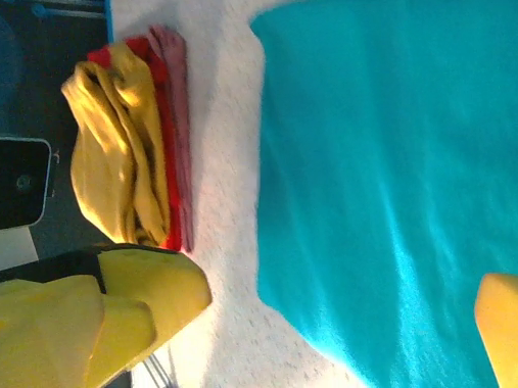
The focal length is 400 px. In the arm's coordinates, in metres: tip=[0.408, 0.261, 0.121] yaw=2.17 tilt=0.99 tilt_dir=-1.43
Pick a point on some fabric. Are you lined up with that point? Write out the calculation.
Fabric: pixel (434, 117)
Spot straight below the gripper: (485, 227)
Offset right in the picture ≈ -0.023 m
Offset up in the picture ≈ 0.040 m
Picture right, in the arm's axes = (cos(yaw), sin(yaw)) = (cos(2.17), sin(2.17)) = (-0.564, 0.826)
Picture up, in the arm's axes = (-sin(yaw), cos(yaw)) = (-0.826, -0.564)
Move = offset right × picture right + offset up × picture up = -0.023 × (-0.564, 0.826) + 0.040 × (-0.826, -0.564) = (-0.020, -0.042) m
New position = tip + move = (0.408, 0.261) + (-0.020, -0.042) = (0.388, 0.219) m
Length of the move = √((-0.020)² + (-0.042)²) = 0.047 m
Lined up (within 0.02 m)? 0.047 ≥ 0.02, so no
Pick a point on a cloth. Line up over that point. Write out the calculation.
Cloth: pixel (119, 157)
Spot straight below the gripper: (485, 227)
Offset right in the picture ≈ -0.343 m
Offset up in the picture ≈ 0.002 m
Picture right, in the arm's axes = (cos(yaw), sin(yaw)) = (cos(2.17), sin(2.17)) = (-0.564, 0.826)
Picture up, in the arm's axes = (-sin(yaw), cos(yaw)) = (-0.826, -0.564)
Move = offset right × picture right + offset up × picture up = -0.343 × (-0.564, 0.826) + 0.002 × (-0.826, -0.564) = (0.192, -0.284) m
New position = tip + move = (0.408, 0.261) + (0.192, -0.284) = (0.600, -0.023) m
Length of the move = √(0.192² + (-0.284)²) = 0.343 m
Lined up before moving (within 0.02 m)? 0.343 ≥ 0.02, so no
